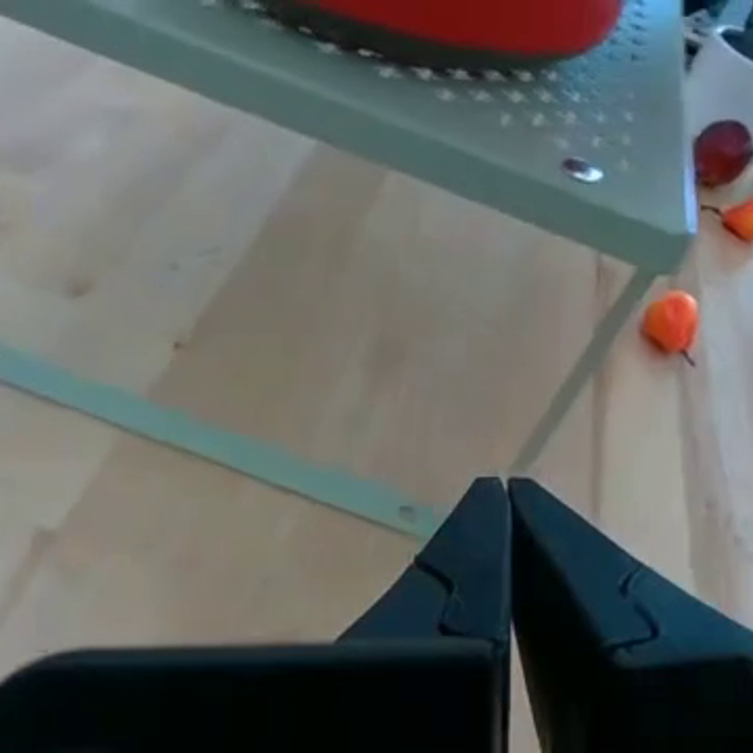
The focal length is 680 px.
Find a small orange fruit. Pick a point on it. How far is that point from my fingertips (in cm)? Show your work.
Where the fingertips would meet: pixel (500, 502), depth ≈ 11.0 cm
Small orange fruit: pixel (672, 312), depth ≈ 36.9 cm
Ahead = object depth − fingertip depth = 36.9 − 11.0 = 25.9 cm
Right of the fingertips ≈ 11.8 cm
Down from the fingertips ≈ -5.8 cm
Total distance = √(ahead² + right² + down²) = √(25.9² + 11.8² + (-5.8)²) = 29.0 cm
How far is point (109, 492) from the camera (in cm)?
23.8
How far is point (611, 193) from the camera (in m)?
0.158
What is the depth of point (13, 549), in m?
0.216
